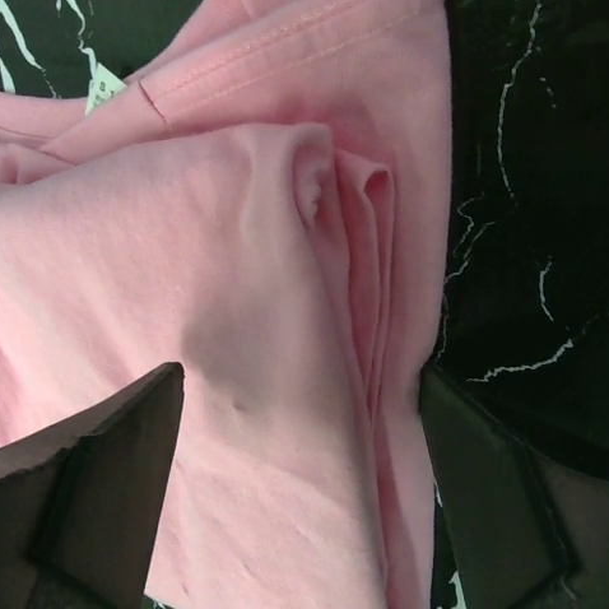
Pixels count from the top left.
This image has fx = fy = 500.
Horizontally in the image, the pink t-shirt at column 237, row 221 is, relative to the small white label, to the right.
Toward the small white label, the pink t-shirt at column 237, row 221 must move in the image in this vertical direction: up.
